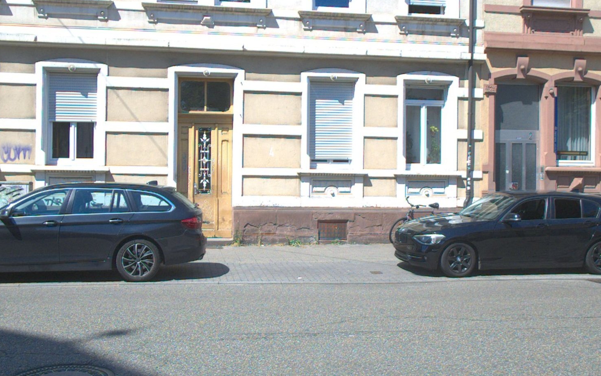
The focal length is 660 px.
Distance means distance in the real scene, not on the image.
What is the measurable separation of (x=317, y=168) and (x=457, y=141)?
11.6ft

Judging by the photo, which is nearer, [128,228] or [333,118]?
[128,228]

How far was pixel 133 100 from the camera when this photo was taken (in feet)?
48.9

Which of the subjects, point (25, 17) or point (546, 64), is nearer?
point (25, 17)

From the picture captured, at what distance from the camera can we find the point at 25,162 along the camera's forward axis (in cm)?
1448

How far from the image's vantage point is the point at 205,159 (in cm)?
1550

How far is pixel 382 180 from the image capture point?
15923 millimetres

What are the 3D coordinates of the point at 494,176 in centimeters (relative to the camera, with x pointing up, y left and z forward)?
(27, -477, 1643)

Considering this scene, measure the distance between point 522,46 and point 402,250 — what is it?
7.32 m

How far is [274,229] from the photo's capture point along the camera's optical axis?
15344 mm

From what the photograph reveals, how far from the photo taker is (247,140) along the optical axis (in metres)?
15.4

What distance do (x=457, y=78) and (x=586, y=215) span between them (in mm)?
5265

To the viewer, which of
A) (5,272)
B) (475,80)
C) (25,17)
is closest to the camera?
(5,272)

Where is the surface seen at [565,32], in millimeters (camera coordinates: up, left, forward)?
(3718, -6649, 16749)

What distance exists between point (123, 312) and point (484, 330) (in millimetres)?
3977

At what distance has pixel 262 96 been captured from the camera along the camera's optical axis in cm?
1541

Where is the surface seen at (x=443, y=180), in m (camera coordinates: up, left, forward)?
(0.18, -3.49, 16.23)

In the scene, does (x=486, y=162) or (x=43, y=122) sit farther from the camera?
(x=486, y=162)

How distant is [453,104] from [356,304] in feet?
29.4

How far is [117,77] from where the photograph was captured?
1483 centimetres

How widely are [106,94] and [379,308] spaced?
9181mm

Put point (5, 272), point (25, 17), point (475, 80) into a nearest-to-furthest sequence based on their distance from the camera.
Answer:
point (5, 272)
point (25, 17)
point (475, 80)

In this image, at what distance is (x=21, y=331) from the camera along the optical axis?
652 cm
